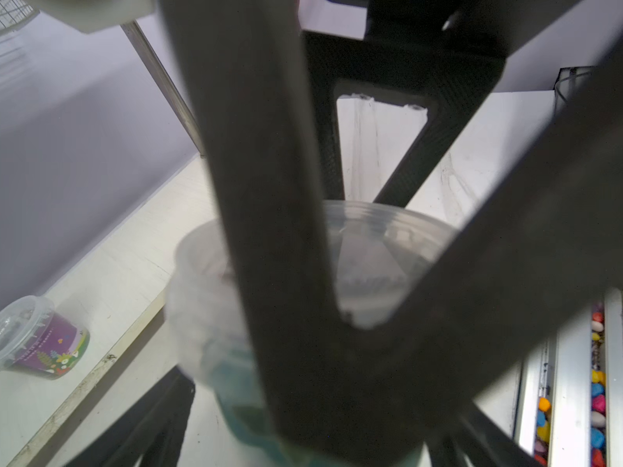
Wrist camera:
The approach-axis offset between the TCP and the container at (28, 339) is 11 cm.
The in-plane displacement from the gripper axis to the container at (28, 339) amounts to 26 cm left and 11 cm down.
